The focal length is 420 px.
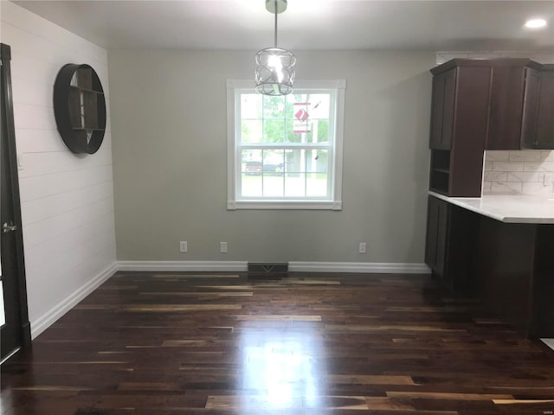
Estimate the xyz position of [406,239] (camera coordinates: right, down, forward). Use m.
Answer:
(1.46, 0.37, 4.79)

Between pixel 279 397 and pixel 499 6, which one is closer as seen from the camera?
pixel 279 397

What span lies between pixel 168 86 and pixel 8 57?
1.88m

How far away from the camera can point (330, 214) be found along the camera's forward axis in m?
4.78

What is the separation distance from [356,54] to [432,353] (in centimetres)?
307

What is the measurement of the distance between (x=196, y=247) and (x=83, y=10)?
8.59 feet

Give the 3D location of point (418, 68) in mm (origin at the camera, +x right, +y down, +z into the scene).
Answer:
(1505, -1478, 4512)

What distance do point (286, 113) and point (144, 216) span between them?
1.97m

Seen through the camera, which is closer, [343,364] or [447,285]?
[343,364]

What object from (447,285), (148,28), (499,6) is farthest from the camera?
(447,285)

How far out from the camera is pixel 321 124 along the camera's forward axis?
4.71 m

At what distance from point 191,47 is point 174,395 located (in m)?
3.35

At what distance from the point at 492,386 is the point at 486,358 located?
37 centimetres

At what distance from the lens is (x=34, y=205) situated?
315 centimetres

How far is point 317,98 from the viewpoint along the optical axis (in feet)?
15.3

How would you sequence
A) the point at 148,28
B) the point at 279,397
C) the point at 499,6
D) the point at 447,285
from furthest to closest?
the point at 447,285 > the point at 148,28 > the point at 499,6 > the point at 279,397

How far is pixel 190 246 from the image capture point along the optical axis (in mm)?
4844

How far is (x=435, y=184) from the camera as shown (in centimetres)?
462

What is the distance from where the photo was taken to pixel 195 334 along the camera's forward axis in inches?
129

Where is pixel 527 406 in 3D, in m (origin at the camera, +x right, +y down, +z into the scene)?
(1.42, 1.13, 2.40)

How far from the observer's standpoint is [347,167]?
4.69m

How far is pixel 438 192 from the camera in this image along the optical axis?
4438mm

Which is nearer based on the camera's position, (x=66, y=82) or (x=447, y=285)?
(x=66, y=82)
